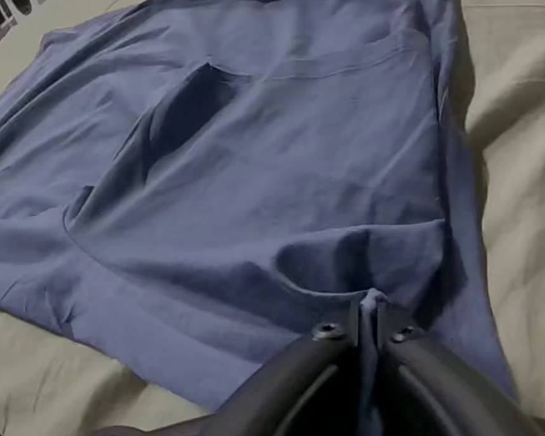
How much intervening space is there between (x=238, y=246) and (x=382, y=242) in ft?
0.20

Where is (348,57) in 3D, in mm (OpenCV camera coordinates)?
(47, -104, 212)

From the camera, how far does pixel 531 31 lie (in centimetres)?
18.3

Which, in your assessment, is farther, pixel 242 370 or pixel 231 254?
pixel 231 254

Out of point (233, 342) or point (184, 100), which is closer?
point (233, 342)

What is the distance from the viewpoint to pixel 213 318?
0.15m

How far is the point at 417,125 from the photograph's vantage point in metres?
0.16

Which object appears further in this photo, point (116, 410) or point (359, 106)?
point (359, 106)

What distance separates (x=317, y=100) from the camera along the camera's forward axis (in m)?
0.20

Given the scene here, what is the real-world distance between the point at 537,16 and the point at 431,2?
8.9 centimetres

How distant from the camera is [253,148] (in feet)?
0.65

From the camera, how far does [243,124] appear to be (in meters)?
0.21

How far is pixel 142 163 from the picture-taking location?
0.691ft

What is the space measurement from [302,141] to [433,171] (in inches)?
2.85

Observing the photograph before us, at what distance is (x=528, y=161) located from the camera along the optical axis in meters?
0.14

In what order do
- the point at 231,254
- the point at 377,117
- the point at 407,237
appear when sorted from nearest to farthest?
the point at 407,237 < the point at 231,254 < the point at 377,117

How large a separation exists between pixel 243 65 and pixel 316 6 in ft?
0.29

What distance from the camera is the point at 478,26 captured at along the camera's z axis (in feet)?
0.67

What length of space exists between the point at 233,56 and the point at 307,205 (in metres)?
0.17

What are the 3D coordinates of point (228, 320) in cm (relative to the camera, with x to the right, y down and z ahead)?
(-1.9, 4.2, 14.6)

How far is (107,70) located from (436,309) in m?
0.37

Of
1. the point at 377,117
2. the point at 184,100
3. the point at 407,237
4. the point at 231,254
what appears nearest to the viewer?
the point at 407,237

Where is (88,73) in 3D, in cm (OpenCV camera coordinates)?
(-21.0, -14.4, 34.5)
